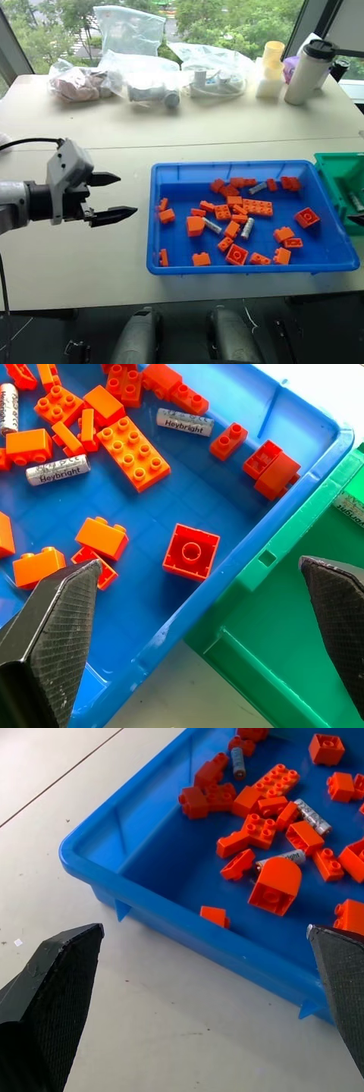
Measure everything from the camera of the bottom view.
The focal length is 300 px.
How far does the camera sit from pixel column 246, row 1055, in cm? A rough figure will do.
Roughly 19 centimetres.

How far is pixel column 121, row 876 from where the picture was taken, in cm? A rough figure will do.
Roughly 19 centimetres.

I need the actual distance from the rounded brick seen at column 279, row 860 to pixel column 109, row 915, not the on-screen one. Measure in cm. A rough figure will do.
Roughly 14 centimetres.

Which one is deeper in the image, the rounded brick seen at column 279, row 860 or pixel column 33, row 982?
The rounded brick seen at column 279, row 860.

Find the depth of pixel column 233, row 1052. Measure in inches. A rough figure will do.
Roughly 7 inches.

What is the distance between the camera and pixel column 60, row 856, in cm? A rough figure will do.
Roughly 19 centimetres.

